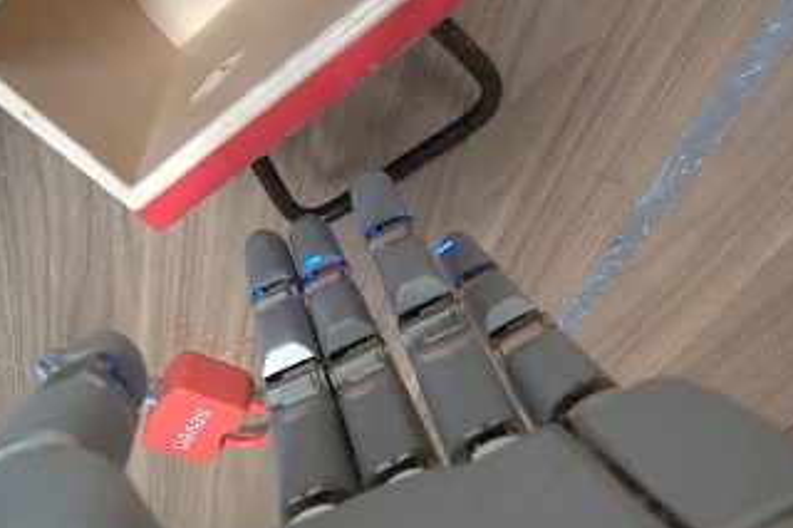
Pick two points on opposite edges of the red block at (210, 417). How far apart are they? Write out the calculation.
Actual size ≈ 6.6 cm
Opposite edges: (196, 462), (228, 366)
Size in the image = √((228 − 196)² + (462 − 366)²) = 101 px
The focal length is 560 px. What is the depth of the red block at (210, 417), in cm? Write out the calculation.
Distance = focal length × actual size ÷ size in the image = 560 × 6.6 ÷ 101 = 36.6 cm
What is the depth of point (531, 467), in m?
0.072
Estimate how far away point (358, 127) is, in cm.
26.2
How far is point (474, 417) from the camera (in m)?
0.107
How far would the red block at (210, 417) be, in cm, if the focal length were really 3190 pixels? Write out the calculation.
Distance = focal length × actual size ÷ size in the image = 3190 × 6.6 ÷ 101 = 208.5 cm
